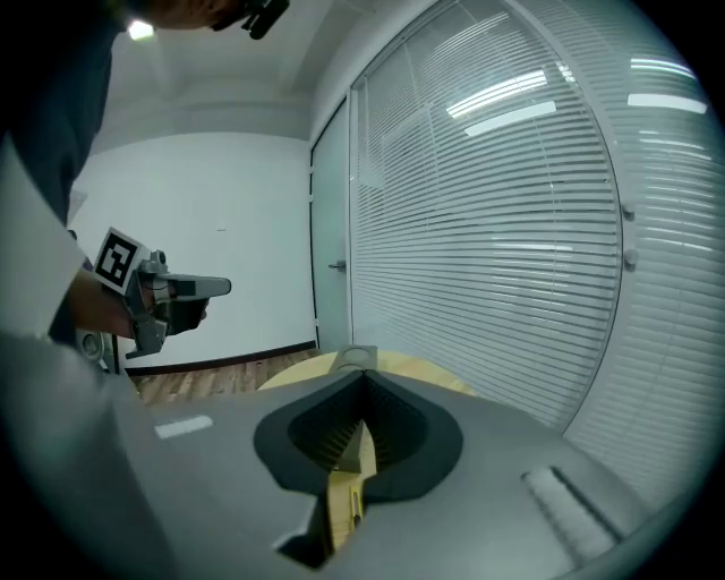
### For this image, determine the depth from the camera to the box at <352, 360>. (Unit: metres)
0.447 metres

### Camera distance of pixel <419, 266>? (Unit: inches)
24.0 inches

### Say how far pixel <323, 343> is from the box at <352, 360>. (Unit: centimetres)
145.5 centimetres

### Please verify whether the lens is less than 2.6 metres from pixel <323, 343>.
yes

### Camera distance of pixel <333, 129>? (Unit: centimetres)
106.6 centimetres

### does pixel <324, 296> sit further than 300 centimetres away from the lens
no

